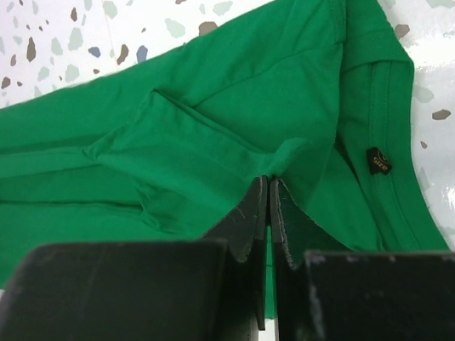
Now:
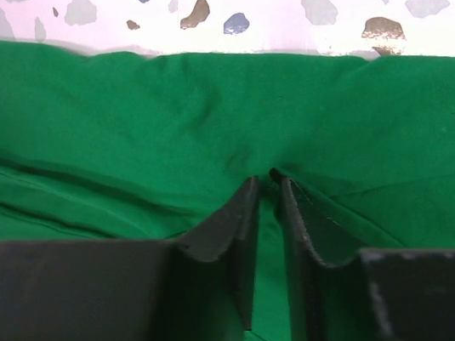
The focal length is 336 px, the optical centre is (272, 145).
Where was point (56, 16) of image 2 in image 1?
[61, 80]
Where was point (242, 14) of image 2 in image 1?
[143, 46]
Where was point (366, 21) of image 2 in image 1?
[199, 27]
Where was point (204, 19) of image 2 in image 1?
[127, 55]
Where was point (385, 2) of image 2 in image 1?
[204, 14]
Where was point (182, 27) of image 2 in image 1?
[118, 63]
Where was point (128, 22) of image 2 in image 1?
[94, 70]
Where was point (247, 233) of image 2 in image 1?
on the gripper
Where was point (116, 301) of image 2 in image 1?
on the gripper
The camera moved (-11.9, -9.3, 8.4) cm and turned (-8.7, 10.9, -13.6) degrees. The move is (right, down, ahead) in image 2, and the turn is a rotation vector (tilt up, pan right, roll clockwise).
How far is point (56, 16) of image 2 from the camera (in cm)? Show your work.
Match in image 1: (61, 80)
Lens distortion: small
With the camera's turn undone = (61, 80) rotated by (8.7, -10.9, 13.6) degrees = (-24, -58)
Parallax in x = -24 - 56 = -80 px
Pixels from centre = -24 - 272 = -296 px
Depth = (focal length * move right - pixels from centre * move ahead) / parallax = (336 * (-11.9) - (-296) * 8.4) / (-80) = (-3998.4 - (-2486.4)) / (-80) = -1512 / (-80) = 18.9 cm
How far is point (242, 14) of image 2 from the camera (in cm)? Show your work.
Match in image 1: (143, 46)
Lens distortion: small
With the camera's turn undone = (143, 46) rotated by (8.7, -10.9, 13.6) degrees = (90, -67)
Parallax in x = 90 - 242 = -152 px
Pixels from centre = 90 - 272 = -182 px
Depth = (focal length * move right - pixels from centre * move ahead) / parallax = (336 * (-11.9) - (-182) * 8.4) / (-152) = (-3998.4 - (-1528.8)) / (-152) = -2469.6 / (-152) = 16.2 cm
